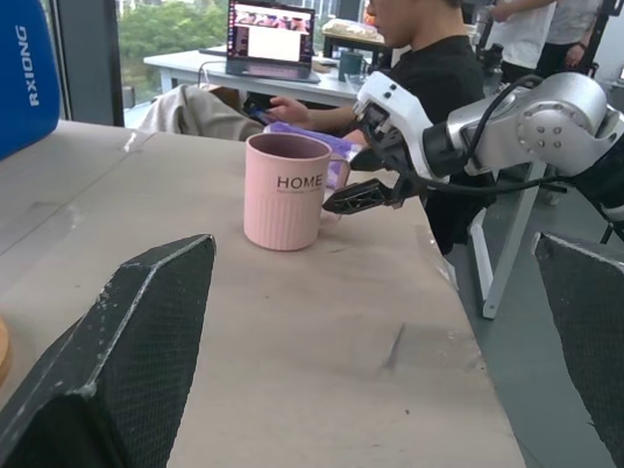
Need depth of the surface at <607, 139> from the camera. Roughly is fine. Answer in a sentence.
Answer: The estimated depth of the surface at <607, 139> from the camera is 0.33 metres.
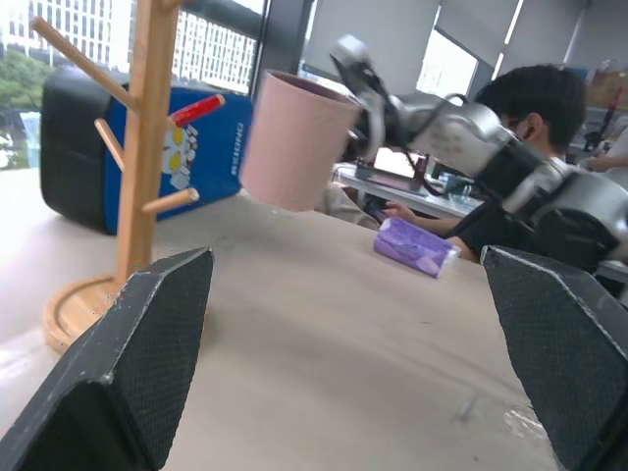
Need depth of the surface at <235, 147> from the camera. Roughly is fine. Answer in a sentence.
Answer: The estimated depth of the surface at <235, 147> from the camera is 0.68 metres.
